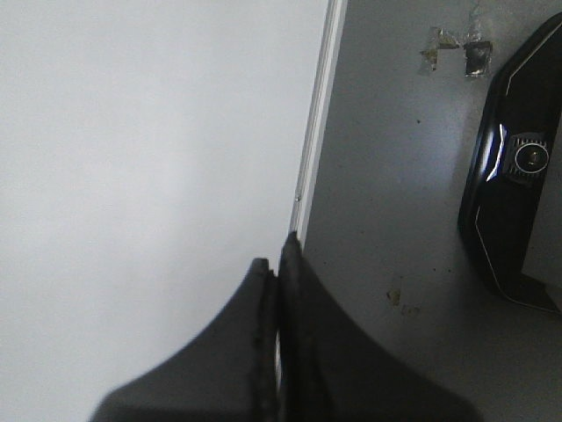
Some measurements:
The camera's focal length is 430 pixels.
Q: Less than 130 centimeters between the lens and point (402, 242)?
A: yes
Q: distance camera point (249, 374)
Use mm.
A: It's 65 millimeters away.
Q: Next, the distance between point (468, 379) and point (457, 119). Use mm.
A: Just about 553 millimeters.
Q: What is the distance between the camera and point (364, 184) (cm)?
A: That's 93.8 centimeters.
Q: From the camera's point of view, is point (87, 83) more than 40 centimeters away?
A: no
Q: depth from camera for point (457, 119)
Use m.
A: I'd say 0.884 meters.
